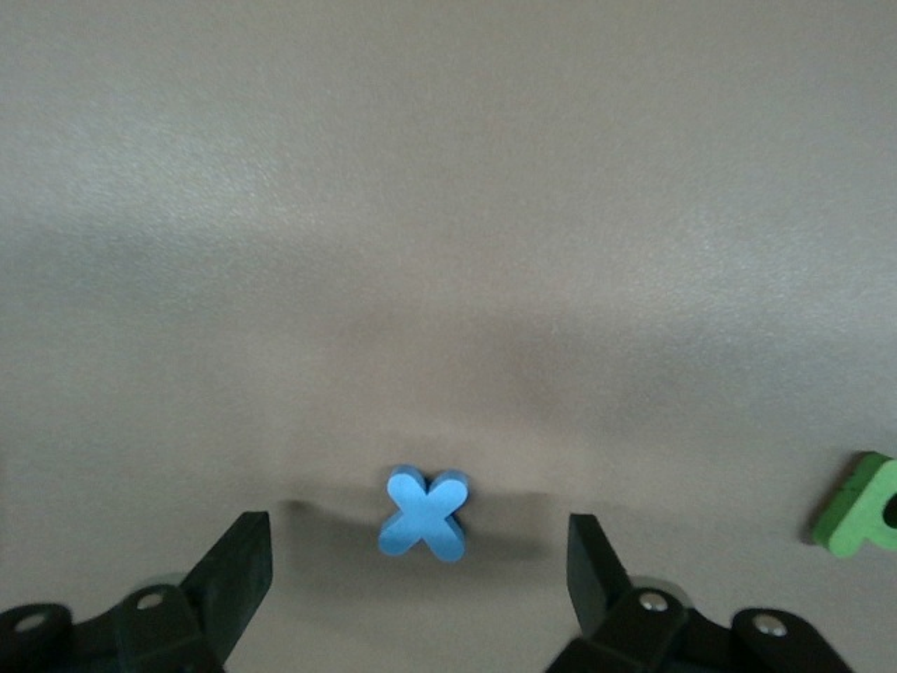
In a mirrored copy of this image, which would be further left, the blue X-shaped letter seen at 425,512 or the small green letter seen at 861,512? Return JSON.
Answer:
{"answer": "the small green letter"}
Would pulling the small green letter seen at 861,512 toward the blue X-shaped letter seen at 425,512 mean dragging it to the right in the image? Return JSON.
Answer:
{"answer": "no"}
